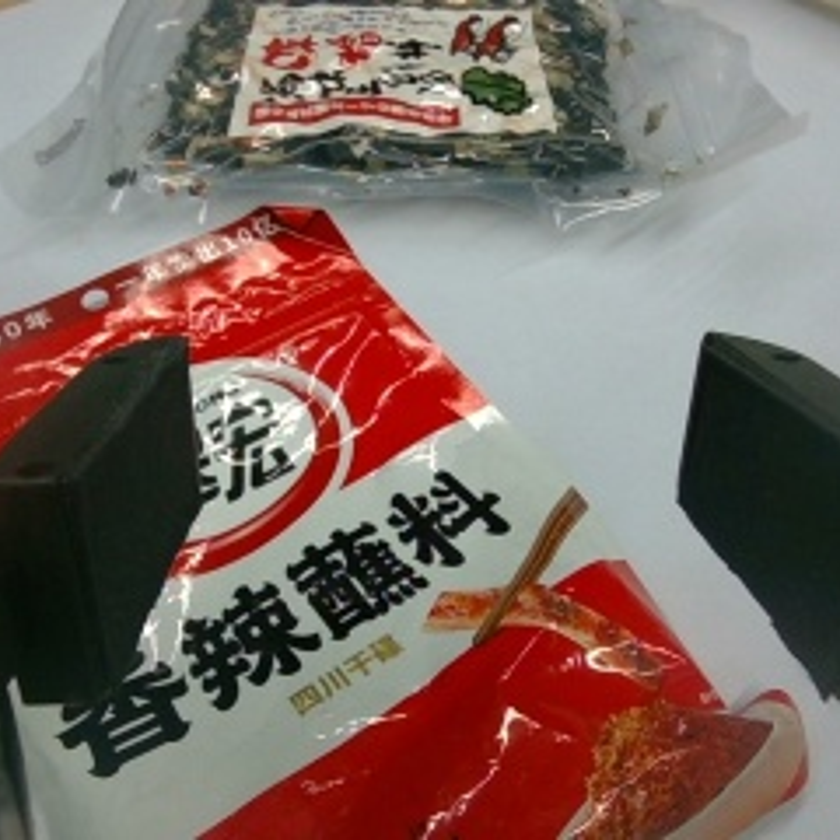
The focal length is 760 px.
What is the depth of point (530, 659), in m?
0.157
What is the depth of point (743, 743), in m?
0.147
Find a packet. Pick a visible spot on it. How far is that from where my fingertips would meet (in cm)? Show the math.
Where the fingertips would meet: at (428, 387), depth ≈ 10.8 cm
Packet: at (547, 103), depth ≈ 28.3 cm
Forward = object depth − fingertip depth = 28.3 − 10.8 = 17.5 cm
Right of the fingertips ≈ 5.2 cm
Down from the fingertips ≈ -11.4 cm
Distance = √(forward² + right² + down²) = √(17.5² + 5.2² + (-11.4)²) = 21.5 cm
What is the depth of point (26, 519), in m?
0.073
